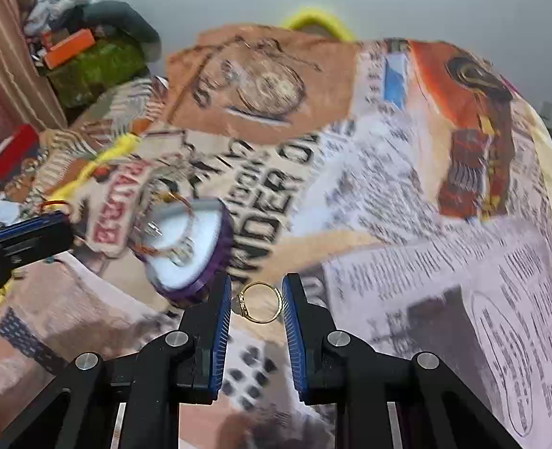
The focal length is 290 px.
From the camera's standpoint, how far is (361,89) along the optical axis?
524 mm

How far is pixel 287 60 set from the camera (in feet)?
1.771

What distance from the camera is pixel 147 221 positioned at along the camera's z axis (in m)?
0.271

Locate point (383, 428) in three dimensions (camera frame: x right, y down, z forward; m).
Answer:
(0.024, 0.043, 0.048)

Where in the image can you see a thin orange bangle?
(185, 220)

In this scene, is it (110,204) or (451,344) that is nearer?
(451,344)

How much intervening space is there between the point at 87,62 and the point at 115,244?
1381mm

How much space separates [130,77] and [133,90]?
2.265 ft

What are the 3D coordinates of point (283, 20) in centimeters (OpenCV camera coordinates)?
(5.3, -92.6, 111.5)

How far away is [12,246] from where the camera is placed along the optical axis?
10.5 cm

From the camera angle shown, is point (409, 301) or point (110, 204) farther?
point (110, 204)

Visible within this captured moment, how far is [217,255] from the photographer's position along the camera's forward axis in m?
0.244

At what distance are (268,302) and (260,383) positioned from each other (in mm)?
57

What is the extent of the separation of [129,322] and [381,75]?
623mm

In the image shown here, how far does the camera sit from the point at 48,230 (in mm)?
122

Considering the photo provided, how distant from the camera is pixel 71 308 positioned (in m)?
0.243

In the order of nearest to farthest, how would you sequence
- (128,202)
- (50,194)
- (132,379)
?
(132,379) → (128,202) → (50,194)

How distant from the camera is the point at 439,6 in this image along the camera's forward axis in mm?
811
